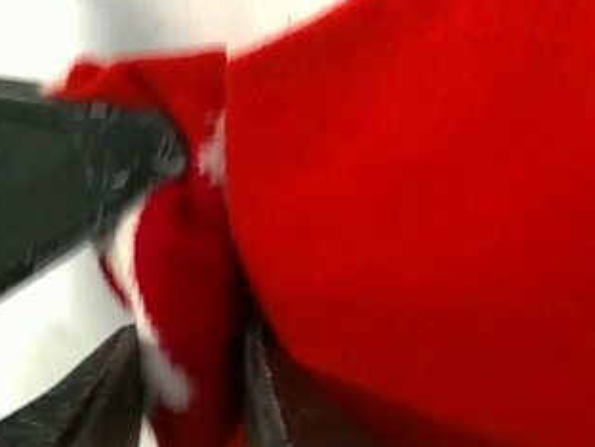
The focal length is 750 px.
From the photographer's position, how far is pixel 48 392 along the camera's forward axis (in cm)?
10.3

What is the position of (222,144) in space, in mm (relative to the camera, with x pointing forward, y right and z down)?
(139, -14, -15)

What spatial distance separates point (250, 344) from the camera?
0.132 meters

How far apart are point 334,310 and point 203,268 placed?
0.025 m

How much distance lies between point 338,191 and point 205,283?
0.030m

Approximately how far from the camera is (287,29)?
13.3 centimetres

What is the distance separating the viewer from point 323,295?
5.09 inches

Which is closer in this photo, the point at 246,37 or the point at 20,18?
the point at 246,37

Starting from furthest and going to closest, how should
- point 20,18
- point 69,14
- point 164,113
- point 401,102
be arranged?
point 20,18, point 69,14, point 164,113, point 401,102

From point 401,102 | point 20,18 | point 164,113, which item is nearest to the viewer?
point 401,102

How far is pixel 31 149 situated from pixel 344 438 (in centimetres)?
8.2

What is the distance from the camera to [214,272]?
13.7 cm

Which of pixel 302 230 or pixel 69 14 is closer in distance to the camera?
pixel 302 230

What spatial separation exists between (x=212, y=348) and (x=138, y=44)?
0.080 metres

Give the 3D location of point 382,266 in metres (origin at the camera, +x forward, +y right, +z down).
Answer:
(0.122, 0.013, 0.007)

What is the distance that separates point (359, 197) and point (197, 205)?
33mm

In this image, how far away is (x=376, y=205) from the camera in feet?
0.399

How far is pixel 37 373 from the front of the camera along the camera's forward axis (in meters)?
0.276

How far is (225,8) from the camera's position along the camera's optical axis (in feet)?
0.487

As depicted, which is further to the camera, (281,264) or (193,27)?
(193,27)

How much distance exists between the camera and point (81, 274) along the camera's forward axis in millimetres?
227

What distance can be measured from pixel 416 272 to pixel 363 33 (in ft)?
0.124

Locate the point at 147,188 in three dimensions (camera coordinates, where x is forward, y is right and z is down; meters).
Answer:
(0.140, -0.028, -0.007)
